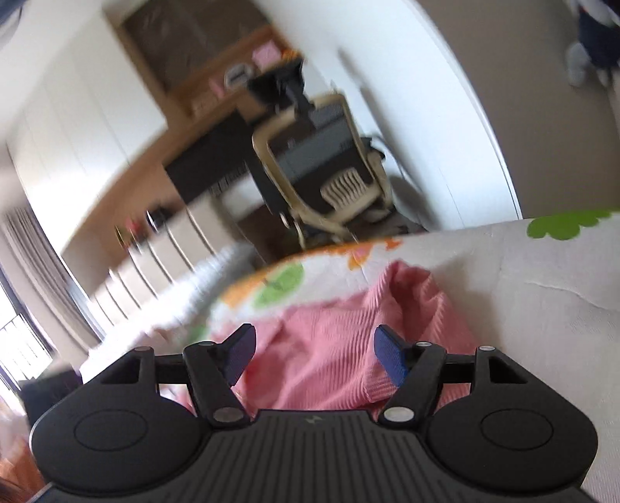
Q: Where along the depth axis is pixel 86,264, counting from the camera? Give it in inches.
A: Roughly 74.6 in.
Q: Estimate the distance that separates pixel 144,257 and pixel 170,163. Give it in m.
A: I'd say 0.736 m.
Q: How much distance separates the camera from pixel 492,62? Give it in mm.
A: That's 412 mm.
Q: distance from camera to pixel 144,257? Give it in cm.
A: About 167.7 cm.
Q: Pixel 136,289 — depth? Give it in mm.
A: Maybe 1734 mm.
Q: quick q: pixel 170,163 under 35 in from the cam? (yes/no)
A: No.
